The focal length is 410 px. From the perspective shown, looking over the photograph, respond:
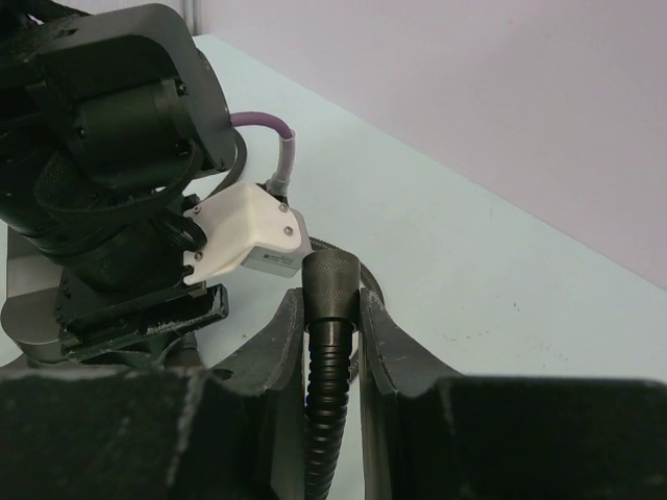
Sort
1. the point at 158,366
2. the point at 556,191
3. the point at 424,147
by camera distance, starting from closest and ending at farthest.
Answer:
the point at 158,366 → the point at 556,191 → the point at 424,147

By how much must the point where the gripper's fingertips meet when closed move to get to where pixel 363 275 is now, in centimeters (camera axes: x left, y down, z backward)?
(-2.8, 0.8, -29.8)

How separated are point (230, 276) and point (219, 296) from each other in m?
0.18

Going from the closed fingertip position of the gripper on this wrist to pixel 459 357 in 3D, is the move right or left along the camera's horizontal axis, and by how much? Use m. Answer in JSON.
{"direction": "right", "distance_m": 0.122}

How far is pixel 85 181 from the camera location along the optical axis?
0.17 meters

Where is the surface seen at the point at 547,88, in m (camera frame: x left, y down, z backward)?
(-0.279, -0.219, -0.537)

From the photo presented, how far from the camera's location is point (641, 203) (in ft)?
1.77

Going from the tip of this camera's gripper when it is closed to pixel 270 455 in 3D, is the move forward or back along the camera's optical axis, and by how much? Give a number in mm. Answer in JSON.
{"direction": "back", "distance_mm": 90}

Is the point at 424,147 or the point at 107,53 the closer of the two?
the point at 107,53

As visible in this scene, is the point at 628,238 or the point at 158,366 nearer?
the point at 158,366

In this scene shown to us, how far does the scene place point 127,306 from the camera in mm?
233

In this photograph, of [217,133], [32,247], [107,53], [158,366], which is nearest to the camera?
[107,53]

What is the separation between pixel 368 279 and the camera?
1.451 feet

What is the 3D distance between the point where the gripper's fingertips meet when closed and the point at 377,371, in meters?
0.07

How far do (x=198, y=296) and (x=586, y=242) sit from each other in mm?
565

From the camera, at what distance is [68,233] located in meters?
0.19

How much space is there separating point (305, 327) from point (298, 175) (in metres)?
0.48

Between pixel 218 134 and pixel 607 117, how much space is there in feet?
1.73

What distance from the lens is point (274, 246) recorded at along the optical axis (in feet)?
0.75

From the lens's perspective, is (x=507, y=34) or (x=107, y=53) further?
(x=507, y=34)

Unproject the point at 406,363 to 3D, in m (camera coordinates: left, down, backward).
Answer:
(-0.014, 0.022, -0.082)

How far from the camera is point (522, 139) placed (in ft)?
1.93

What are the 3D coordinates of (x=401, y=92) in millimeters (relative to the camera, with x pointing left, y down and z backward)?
(-104, -263, -666)

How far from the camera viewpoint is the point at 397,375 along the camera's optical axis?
74mm

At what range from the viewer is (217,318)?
0.812 ft

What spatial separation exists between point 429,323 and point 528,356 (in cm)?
10.9

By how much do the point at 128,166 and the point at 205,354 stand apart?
0.23m
